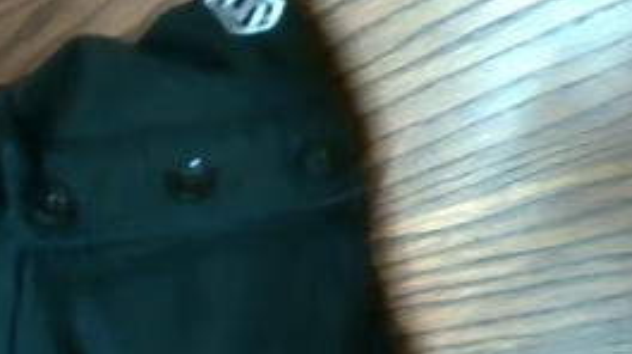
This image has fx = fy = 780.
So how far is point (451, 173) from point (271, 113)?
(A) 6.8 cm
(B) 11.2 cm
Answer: (A) 6.8 cm
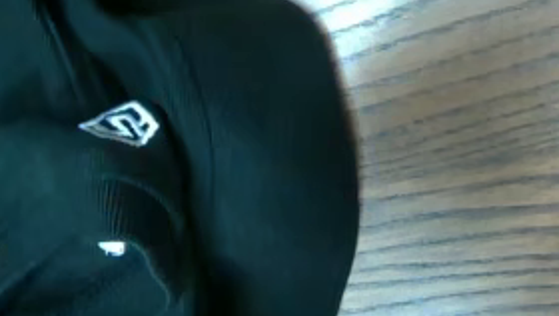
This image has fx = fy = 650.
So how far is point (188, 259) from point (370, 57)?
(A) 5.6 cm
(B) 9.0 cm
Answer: (B) 9.0 cm
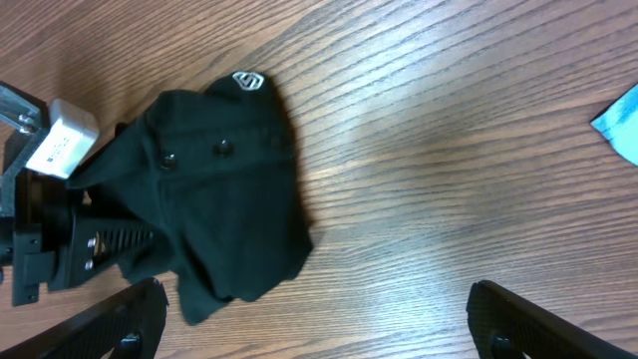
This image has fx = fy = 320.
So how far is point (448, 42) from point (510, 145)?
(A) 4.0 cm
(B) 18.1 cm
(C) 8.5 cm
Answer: (C) 8.5 cm
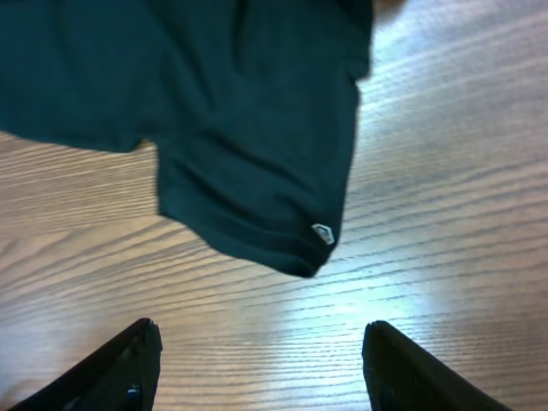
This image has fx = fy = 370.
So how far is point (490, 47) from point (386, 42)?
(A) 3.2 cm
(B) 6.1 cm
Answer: (B) 6.1 cm
